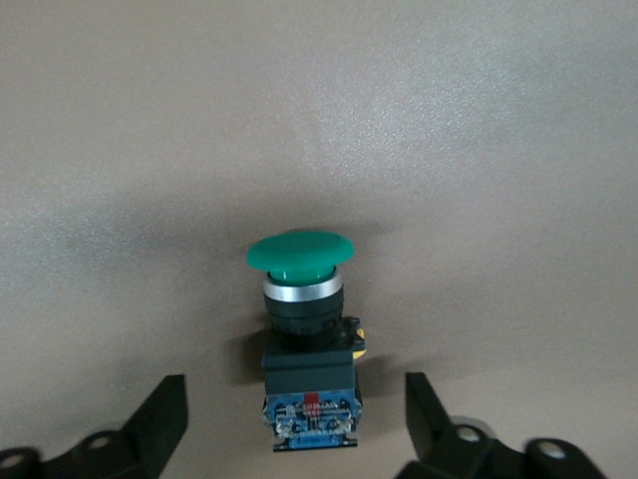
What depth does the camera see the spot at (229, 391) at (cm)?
16.7 cm
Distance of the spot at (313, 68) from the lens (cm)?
14.4 cm
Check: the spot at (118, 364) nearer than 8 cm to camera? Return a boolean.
False
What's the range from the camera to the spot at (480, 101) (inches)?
5.8 in
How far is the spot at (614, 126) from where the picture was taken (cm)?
14.8 cm
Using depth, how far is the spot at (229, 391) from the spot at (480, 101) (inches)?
6.2 in
